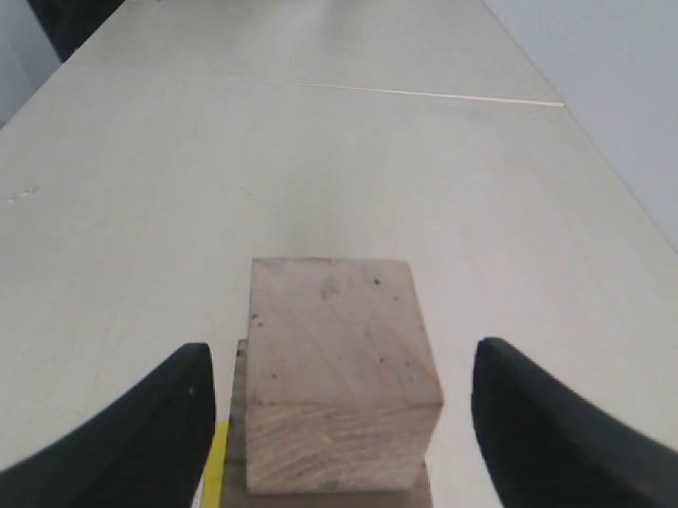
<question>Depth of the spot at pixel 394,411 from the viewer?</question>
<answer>roughly 11.4 centimetres</answer>
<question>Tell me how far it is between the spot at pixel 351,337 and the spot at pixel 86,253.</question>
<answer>roughly 39.3 centimetres</answer>
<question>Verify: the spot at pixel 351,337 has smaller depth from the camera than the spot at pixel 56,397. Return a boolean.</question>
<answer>true</answer>
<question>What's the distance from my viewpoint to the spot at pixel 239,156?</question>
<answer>roughly 58.2 centimetres</answer>
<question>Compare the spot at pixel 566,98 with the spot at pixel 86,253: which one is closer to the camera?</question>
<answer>the spot at pixel 86,253</answer>
